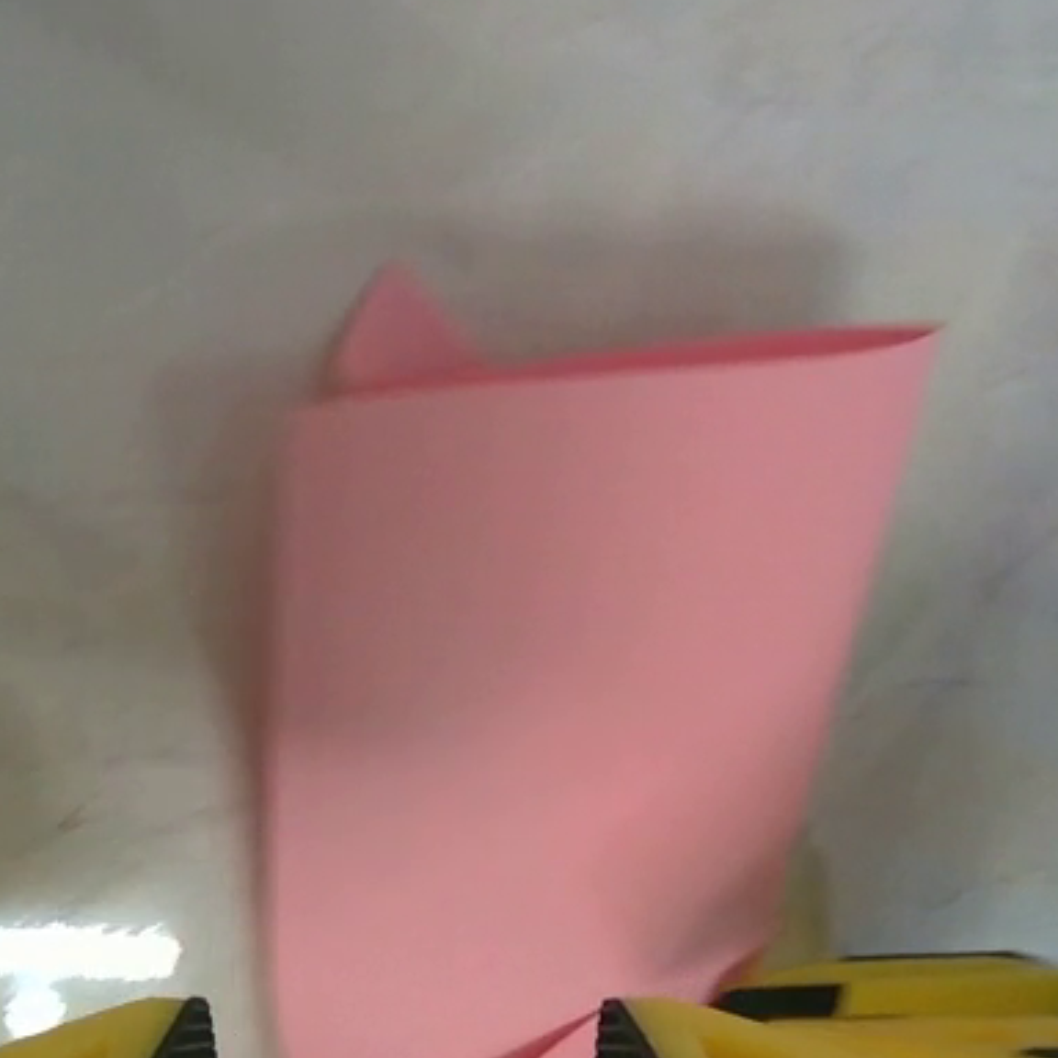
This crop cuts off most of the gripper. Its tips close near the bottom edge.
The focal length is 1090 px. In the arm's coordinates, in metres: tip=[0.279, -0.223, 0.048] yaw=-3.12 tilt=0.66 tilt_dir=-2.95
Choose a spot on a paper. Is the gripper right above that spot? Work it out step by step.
Paper: at (549, 750)
Where the gripper would land: (222, 890)
Gap right in the picture ≈ 0.043 m
Gap up in the picture ≈ 0.005 m
Picture right, in the arm's axes = (cos(yaw), sin(yaw)) = (cos(-3.12), sin(-3.12)) = (-1.000, -0.022)
Picture up, in the arm's axes = (-sin(yaw), cos(yaw)) = (0.022, -1.000)
Move = gap right * picture right + gap up * picture up = 0.043 * (-1.000, -0.022) + 0.005 * (0.022, -1.000) = (-0.043, -0.006) m
Target = tip + move = (0.279, -0.223) + (-0.043, -0.006) = (0.236, -0.229) m
Distance to move = sqrt((-0.043)^2 + (-0.006)^2) = 0.043 m
Lined up (within 0.02 m)? 0.043 >= 0.02, so no
